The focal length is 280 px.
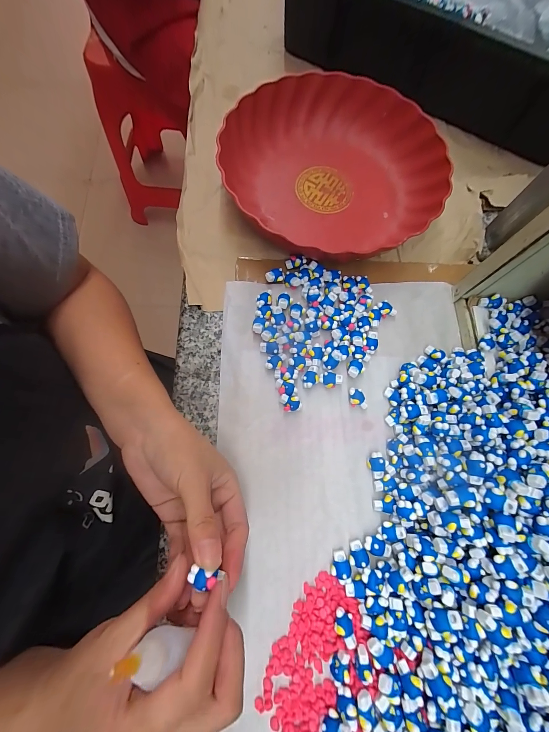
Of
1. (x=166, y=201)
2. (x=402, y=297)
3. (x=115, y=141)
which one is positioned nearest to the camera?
(x=402, y=297)

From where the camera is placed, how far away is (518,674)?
0.597 feet

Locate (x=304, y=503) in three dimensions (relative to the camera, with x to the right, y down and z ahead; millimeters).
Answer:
(26, 116, 241)

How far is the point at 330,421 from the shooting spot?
263 millimetres

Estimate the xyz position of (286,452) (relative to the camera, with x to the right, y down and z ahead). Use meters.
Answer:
(0.011, 0.078, 0.255)

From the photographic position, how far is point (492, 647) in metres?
0.192

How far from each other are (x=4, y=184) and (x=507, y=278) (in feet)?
1.349

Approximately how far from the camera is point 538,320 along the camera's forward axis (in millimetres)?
275

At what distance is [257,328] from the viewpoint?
10.80 inches

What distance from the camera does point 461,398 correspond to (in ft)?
0.799

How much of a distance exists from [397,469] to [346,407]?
6.7cm

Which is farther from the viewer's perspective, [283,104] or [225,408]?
[283,104]

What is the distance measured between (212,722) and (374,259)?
1.235 feet

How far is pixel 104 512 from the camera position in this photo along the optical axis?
24.2 centimetres

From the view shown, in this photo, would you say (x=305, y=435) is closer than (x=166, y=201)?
Yes

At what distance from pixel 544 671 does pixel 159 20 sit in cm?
114.3

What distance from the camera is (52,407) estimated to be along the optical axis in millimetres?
198

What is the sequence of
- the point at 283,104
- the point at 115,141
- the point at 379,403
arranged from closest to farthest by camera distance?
1. the point at 379,403
2. the point at 283,104
3. the point at 115,141

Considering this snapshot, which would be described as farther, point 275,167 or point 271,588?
point 275,167

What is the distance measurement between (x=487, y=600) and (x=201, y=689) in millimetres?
185

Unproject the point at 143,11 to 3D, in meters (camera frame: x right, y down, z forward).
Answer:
(-0.277, -0.752, 0.603)

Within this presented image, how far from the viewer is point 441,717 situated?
0.187 meters

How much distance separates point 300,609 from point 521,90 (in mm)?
556
